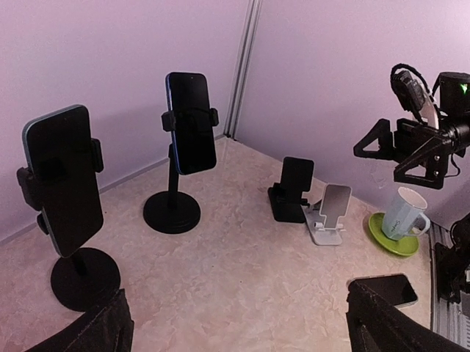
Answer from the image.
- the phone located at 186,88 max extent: 145 mm
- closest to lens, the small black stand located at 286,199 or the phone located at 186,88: The phone
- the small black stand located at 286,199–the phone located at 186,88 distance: 310 mm
